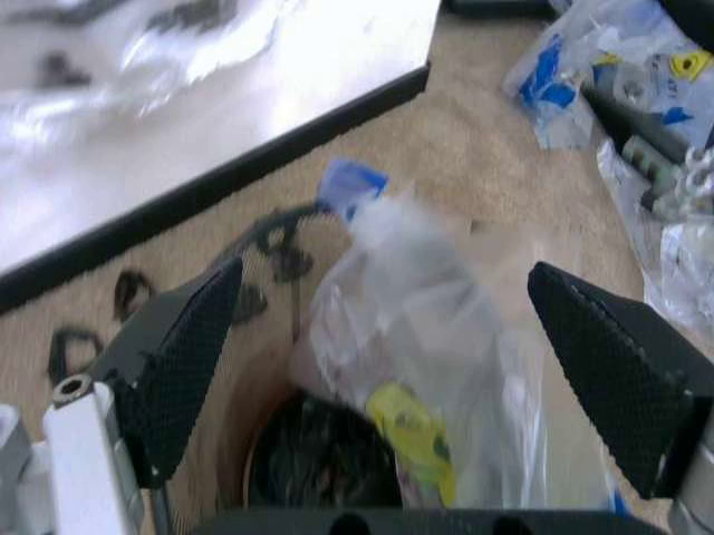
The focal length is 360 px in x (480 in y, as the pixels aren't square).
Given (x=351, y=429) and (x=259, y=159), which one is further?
(x=259, y=159)

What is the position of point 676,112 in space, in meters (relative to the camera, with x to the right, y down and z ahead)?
(0.598, -0.224, 0.677)

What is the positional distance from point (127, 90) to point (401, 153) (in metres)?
0.473

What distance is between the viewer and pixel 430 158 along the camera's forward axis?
71.6 cm

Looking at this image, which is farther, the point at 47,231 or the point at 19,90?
the point at 47,231

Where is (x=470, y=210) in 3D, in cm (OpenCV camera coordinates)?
(21.1, -8.5, 67.3)

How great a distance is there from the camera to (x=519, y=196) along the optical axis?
704 mm

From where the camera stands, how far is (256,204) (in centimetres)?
61.4

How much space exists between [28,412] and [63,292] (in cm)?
12.5

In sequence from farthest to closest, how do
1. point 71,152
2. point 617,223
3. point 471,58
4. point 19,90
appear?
point 471,58 → point 617,223 → point 71,152 → point 19,90

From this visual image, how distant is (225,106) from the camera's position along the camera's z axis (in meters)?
0.515

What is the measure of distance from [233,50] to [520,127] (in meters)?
0.618

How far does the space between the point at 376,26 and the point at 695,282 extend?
62.2 centimetres

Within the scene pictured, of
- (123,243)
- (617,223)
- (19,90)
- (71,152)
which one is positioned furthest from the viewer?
(617,223)

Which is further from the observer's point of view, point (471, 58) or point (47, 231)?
point (471, 58)

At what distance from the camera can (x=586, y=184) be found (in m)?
0.741

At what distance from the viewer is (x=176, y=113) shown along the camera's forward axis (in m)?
0.473

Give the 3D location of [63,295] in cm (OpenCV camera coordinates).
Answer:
(-40.9, 2.5, 50.0)

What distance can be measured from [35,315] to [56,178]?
0.523 ft

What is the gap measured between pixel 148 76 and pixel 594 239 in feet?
2.415

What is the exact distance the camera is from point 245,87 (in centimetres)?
51.8

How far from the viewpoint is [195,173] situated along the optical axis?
0.547 meters

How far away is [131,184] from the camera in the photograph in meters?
0.490
